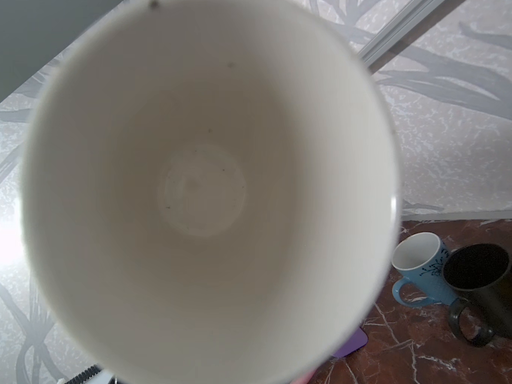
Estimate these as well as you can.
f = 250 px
<question>Suppose a toy car drives from the black mug @ (487, 286) straight to the photo's left side. Does it have to cross the middle of the photo?</question>
<answer>yes</answer>
<question>A crop window starts centred on the image; to move it farther from the blue patterned mug @ (422, 272), should it slide right or left?</question>
<answer>left</answer>
<question>Suppose a toy car drives from the black mug @ (487, 286) straight to the photo's left side. Does it have to cross the middle of the photo?</question>
<answer>yes</answer>
